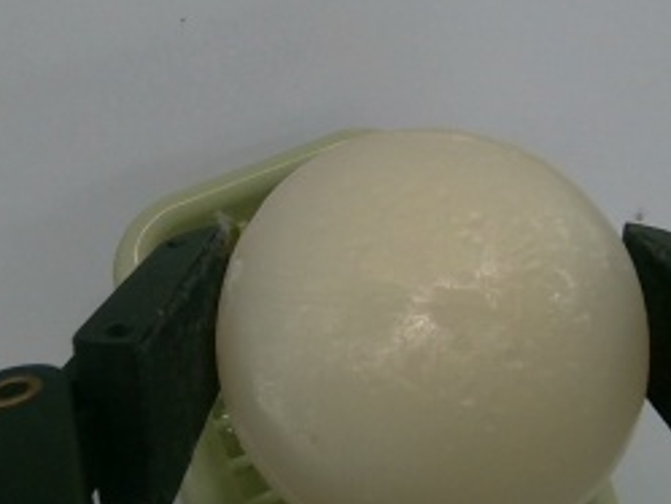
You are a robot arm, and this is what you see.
> Is the camera more than 9 cm away from the pale green slotted holder at (181, 211)?
yes
> Is it the spot at (548, 63) or the spot at (375, 157) that's closer to the camera? Tell me briefly.
It's the spot at (375, 157).
> What distance is the spot at (257, 60) from the camera at in centimetres? Tell me briefly.
Approximately 20.5 cm.
> Which one's further back, the spot at (351, 446) or the spot at (25, 22)? Tell me briefly.
The spot at (25, 22), it's more distant.
> Find out if the spot at (591, 198) is farther than 33 cm from the camera
no
